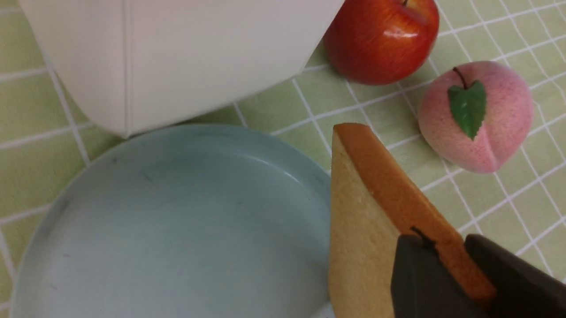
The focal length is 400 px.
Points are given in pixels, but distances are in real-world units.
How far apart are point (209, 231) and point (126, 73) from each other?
0.104 m

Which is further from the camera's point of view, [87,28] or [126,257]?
[126,257]

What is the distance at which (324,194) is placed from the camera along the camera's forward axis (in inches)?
10.08

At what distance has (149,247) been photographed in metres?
0.214

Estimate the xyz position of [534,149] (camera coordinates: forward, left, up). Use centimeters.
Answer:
(37.2, -23.1, 1.3)

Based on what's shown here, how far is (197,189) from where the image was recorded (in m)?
0.234

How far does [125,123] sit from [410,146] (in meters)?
0.214

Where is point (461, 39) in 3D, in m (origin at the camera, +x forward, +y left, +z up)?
(0.393, -0.172, 0.122)

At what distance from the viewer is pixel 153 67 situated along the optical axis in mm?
163

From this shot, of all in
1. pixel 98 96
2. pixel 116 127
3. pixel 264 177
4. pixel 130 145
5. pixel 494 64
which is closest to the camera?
pixel 98 96

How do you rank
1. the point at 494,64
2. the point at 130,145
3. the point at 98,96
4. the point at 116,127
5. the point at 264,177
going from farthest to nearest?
the point at 494,64, the point at 264,177, the point at 130,145, the point at 116,127, the point at 98,96

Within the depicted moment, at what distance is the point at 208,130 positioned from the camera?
0.235 meters

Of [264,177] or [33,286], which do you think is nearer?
[33,286]

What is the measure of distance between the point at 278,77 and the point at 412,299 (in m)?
0.173

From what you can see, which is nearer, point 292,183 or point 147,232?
point 147,232

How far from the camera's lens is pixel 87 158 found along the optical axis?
221 millimetres

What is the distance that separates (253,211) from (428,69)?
0.217 m

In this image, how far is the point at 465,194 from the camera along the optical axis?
32.0cm

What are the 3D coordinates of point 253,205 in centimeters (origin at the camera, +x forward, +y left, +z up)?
(24.4, 1.9, -2.5)

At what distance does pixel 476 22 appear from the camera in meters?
0.412

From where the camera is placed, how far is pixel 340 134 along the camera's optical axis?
0.184 meters

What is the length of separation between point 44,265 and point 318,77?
0.212 m

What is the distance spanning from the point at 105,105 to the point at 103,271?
85 mm
